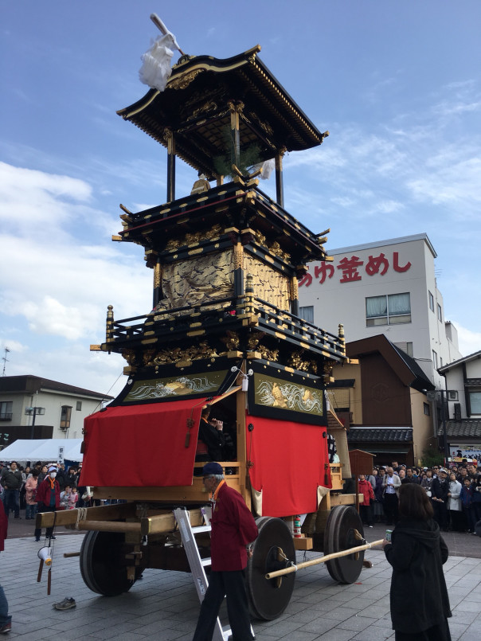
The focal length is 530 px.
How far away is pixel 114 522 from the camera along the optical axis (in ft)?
24.9

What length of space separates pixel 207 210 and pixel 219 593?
777 cm

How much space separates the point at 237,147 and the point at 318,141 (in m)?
3.34

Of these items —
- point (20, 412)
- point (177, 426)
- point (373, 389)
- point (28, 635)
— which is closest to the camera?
point (28, 635)

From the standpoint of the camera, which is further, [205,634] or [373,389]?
[373,389]

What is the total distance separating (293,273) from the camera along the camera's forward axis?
13586mm

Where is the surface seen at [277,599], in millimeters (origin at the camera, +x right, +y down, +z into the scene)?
(529, 3993, 7621)

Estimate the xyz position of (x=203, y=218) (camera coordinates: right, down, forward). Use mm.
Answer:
(-809, -2226, 11648)

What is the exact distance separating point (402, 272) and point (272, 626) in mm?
29224

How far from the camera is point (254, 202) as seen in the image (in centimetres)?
1088

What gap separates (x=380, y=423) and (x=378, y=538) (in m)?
12.5

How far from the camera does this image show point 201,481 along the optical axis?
26.9 feet

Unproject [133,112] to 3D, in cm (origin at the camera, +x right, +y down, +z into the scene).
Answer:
(-262, -508, 1303)

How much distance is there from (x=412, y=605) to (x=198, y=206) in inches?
343

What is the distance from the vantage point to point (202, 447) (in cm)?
880

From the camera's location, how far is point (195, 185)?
13.4 meters

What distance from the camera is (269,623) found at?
7426 millimetres

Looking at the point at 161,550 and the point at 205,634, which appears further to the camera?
the point at 161,550

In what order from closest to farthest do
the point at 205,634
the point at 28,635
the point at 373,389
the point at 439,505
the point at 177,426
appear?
1. the point at 205,634
2. the point at 28,635
3. the point at 177,426
4. the point at 439,505
5. the point at 373,389

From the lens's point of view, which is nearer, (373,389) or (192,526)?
(192,526)

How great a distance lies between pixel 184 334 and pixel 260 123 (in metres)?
6.26

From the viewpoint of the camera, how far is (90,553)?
27.8 feet

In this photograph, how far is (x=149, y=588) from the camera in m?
9.62
